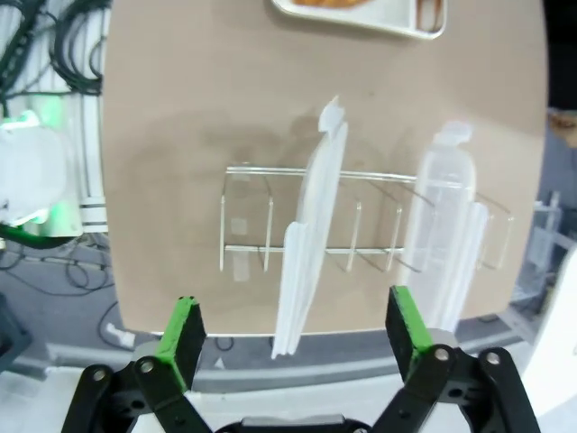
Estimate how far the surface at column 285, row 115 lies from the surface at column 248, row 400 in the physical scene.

145.4 centimetres

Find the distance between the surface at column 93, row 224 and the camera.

46.2 centimetres

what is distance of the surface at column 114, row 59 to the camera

28.5 centimetres

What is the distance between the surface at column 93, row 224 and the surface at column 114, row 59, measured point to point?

28.0 centimetres

